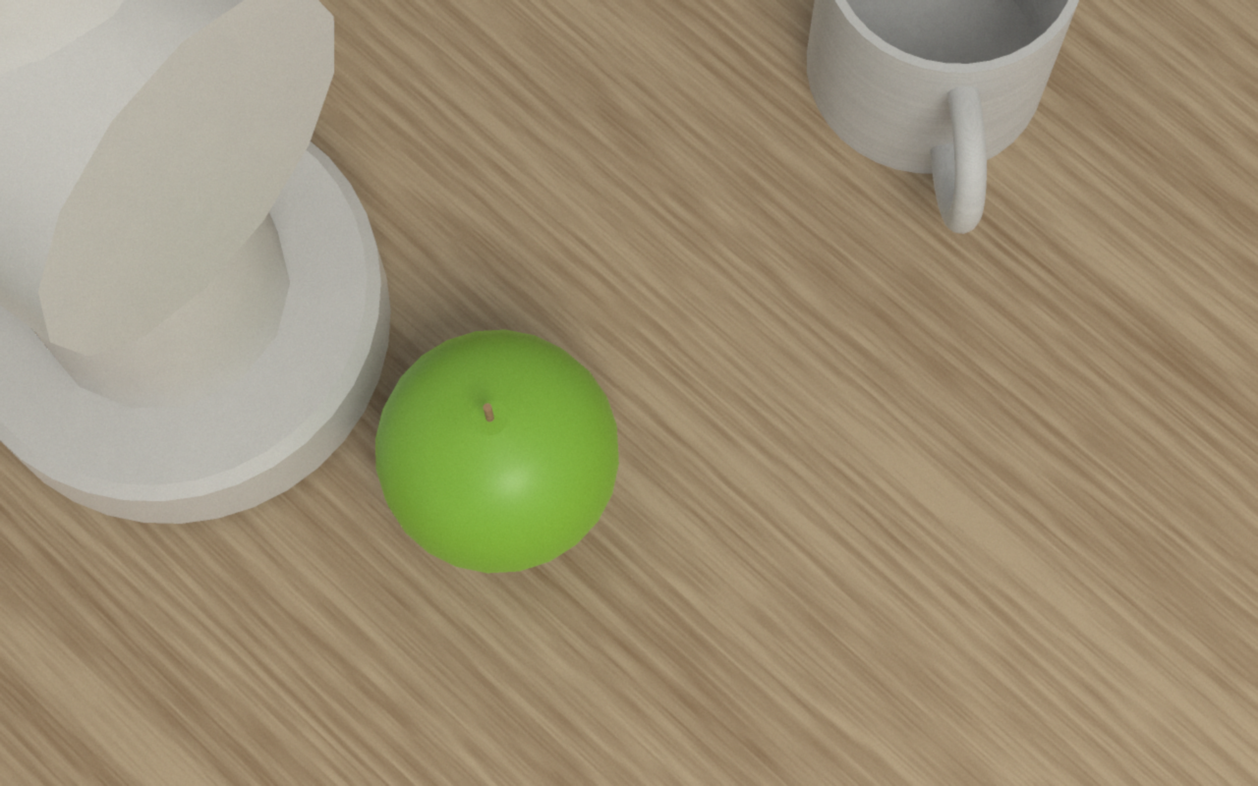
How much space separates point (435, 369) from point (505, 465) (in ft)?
0.124

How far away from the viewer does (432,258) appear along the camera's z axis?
0.722 m

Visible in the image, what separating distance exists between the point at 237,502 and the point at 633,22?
0.215 m

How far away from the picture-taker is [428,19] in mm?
750

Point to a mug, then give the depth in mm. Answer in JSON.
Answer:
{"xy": [934, 97], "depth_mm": 676}

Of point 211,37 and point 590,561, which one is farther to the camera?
point 590,561

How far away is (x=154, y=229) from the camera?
51.5 centimetres

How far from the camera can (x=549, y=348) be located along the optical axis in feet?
2.148

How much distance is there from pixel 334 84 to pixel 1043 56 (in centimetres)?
23.9

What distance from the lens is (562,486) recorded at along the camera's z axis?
63.7 cm

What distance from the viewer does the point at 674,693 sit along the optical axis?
676 mm

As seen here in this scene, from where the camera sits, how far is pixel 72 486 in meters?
0.667

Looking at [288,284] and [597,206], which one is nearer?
[288,284]

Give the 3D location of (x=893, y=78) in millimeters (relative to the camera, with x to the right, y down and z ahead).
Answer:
(82, -97, 672)

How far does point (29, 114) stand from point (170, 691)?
258 mm

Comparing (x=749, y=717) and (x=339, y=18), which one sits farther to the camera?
(x=339, y=18)

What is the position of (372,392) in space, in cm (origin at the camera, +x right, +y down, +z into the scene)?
(-8.3, 0.0, 70.3)

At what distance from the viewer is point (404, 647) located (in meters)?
0.681
